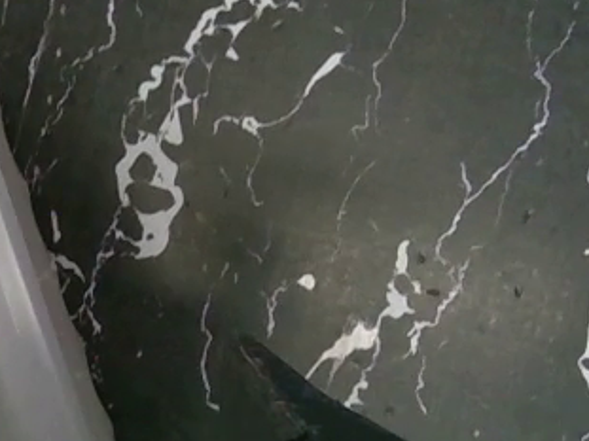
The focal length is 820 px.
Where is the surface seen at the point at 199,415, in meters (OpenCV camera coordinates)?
(-0.034, 0.069, 0.288)

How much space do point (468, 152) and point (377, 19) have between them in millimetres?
54

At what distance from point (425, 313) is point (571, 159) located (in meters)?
0.069

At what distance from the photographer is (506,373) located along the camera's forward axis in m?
0.296

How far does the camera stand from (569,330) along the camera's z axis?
0.977ft

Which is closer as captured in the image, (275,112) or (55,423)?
(55,423)

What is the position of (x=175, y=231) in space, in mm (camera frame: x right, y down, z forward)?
(-42, 4, 289)

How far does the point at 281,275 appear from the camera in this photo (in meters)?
0.291

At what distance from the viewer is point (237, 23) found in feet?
0.957

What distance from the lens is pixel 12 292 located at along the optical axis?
0.452 ft

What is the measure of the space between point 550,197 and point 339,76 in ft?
0.263

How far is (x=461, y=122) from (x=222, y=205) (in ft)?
0.277

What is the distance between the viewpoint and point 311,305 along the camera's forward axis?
292 mm

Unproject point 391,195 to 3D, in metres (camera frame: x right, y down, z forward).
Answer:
(0.031, -0.008, 0.294)

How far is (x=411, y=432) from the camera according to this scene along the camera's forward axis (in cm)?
29.4

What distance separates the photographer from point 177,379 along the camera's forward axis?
288mm

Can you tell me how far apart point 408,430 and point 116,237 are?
0.121 m

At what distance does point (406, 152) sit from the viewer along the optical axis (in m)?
0.295

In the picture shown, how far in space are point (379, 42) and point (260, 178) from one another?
61 millimetres

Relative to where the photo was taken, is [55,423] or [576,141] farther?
[576,141]
